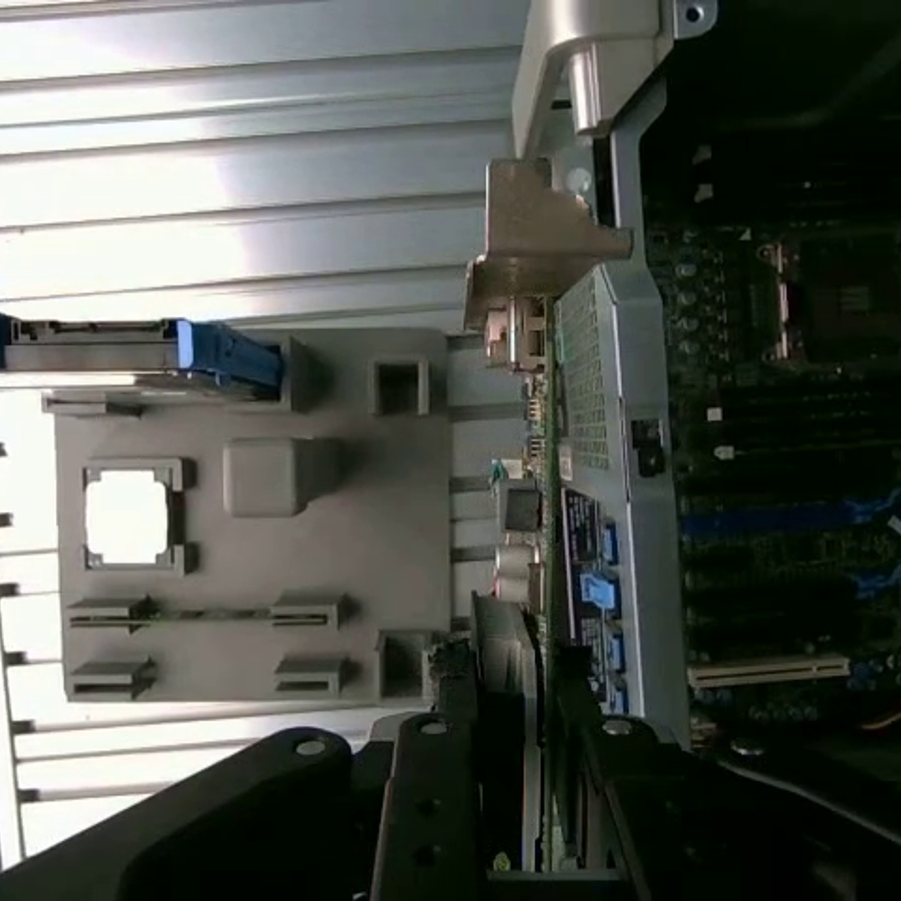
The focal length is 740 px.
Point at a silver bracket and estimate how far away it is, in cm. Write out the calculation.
Location: (549, 239)
Opposite edges: (487, 244), (631, 244)
Apparent span = 631 - 487 = 144 px
Actual span ≈ 2.5 cm
Distance from the camera = focal length * actual span / apparent span = 740 * 2.5 / 144 = 12.8 cm
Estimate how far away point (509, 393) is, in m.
0.416
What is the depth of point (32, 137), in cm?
40.9
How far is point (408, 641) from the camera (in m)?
0.403
